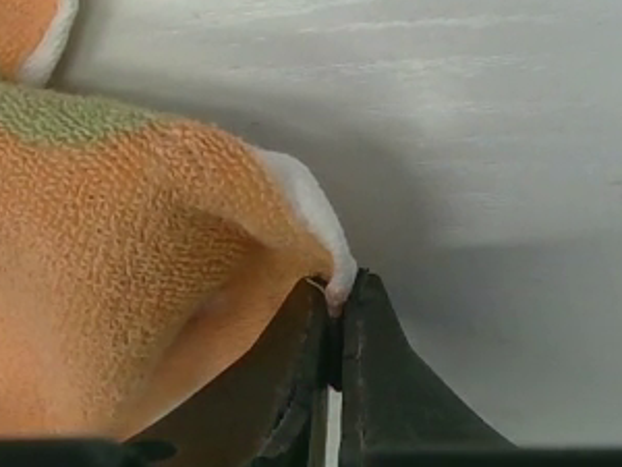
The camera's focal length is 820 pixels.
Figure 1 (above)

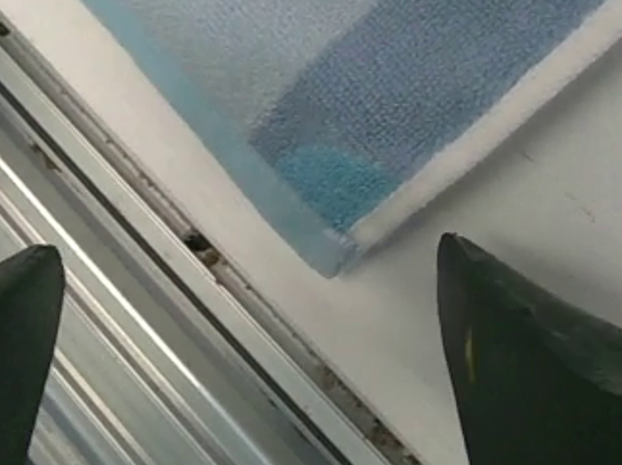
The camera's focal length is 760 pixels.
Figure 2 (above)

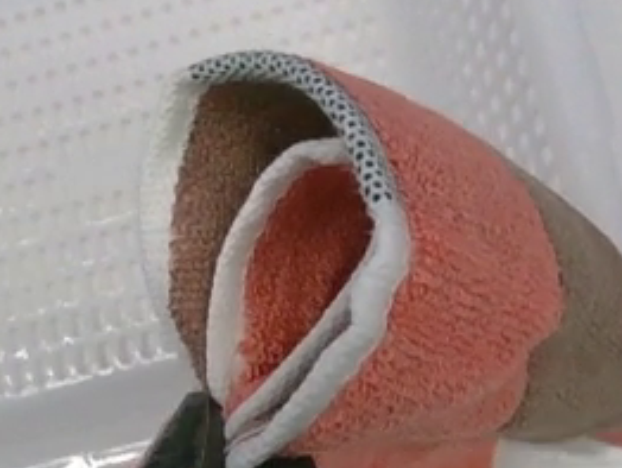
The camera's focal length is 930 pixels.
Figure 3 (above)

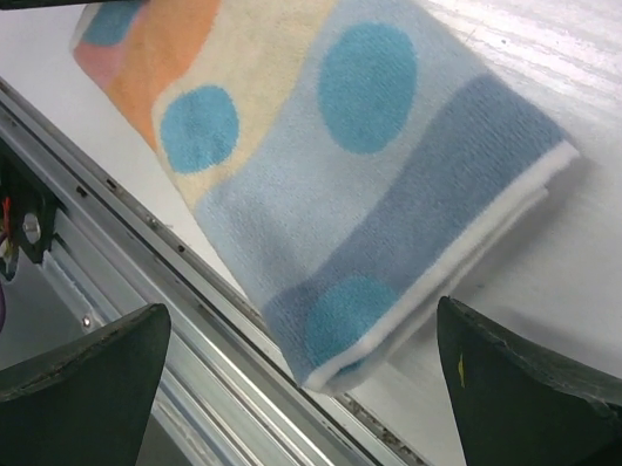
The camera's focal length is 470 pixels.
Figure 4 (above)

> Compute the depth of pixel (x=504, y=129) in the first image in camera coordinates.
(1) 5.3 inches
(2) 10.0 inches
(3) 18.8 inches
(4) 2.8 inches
(1) 5.3 inches
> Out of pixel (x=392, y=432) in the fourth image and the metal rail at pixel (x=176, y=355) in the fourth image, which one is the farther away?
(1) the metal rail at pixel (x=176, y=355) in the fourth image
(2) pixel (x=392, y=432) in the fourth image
(1) the metal rail at pixel (x=176, y=355) in the fourth image
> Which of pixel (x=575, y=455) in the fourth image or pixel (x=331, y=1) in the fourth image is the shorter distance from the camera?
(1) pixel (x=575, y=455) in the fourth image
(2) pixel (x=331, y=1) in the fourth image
(1) pixel (x=575, y=455) in the fourth image
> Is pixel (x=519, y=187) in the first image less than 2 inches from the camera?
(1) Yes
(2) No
(2) No
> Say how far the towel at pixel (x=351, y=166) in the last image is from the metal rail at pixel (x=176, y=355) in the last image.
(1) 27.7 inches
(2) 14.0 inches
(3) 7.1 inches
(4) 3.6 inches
(3) 7.1 inches
